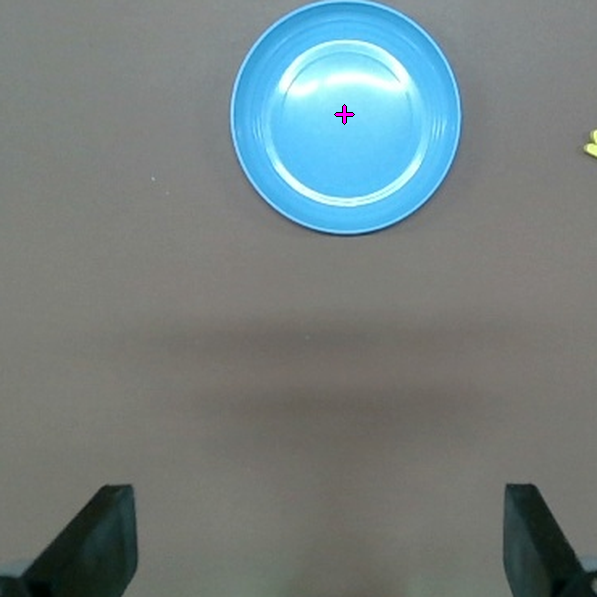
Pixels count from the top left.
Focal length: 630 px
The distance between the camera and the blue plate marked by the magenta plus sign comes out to 552 mm.
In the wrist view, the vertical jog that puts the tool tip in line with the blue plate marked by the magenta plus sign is 158 mm up.
